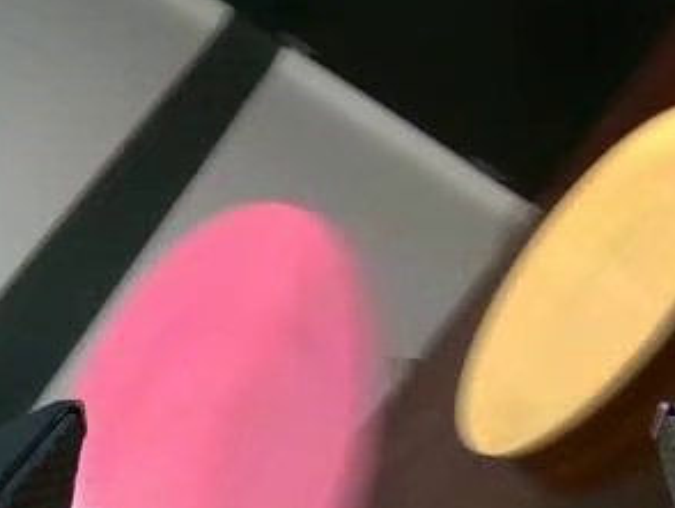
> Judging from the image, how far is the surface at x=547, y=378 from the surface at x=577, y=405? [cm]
approximately 7 centimetres
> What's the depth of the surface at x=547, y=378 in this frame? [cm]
approximately 49 centimetres
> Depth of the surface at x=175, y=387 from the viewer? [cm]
approximately 36 centimetres
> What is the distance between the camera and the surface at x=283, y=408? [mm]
approximately 307 millimetres
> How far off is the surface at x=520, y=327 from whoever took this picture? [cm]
approximately 56 centimetres
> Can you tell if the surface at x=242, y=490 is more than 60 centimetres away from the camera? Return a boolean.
false
